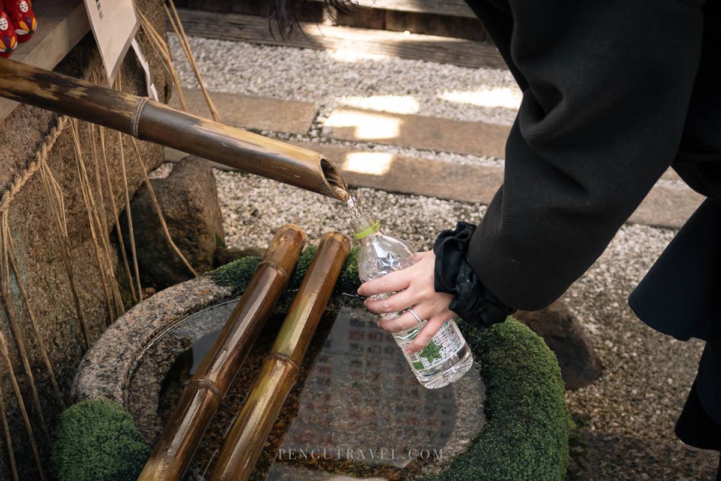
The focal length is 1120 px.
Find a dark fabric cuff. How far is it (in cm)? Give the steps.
Pixel: (464, 279)
Edge pixels: (442, 232), (486, 325)
Size in pixels = √((486 - 442)² + (325 - 232)²) = 103 px
True size ≈ 9.7 cm
Distance from the camera = focal length × true size / size in pixels = 1120 × 9.7 / 103 = 105.5 cm
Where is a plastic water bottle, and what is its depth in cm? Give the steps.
Pixel: (387, 261)
Edge pixels: (349, 201), (452, 380)
Size in pixels = √((452 - 349)² + (380 - 201)²) = 207 px
True size ≈ 21.9 cm
Distance from the camera = focal length × true size / size in pixels = 1120 × 21.9 / 207 = 118.5 cm
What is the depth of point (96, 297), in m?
1.412
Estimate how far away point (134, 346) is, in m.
1.202
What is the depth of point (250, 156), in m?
1.107
